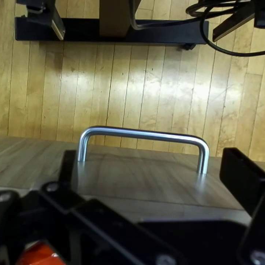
By my estimate, the spot at (238, 66) is 983 mm from the camera.
In camera coordinates, the spot at (191, 228) has a depth of 93 mm.
Seen from the camera, the spot at (96, 232) lies at a depth of 80 mm.
As for the spot at (18, 214) and the spot at (15, 63), the farther away is the spot at (15, 63).
The distance from the camera to the spot at (36, 57) is 891 mm.
As the crow flies, the spot at (36, 57) to the spot at (238, 66) is 698 mm.
The spot at (96, 232) and the spot at (18, 214) are 39 mm apart.
In this image, the depth of the spot at (264, 123) is roughly 1023 mm.
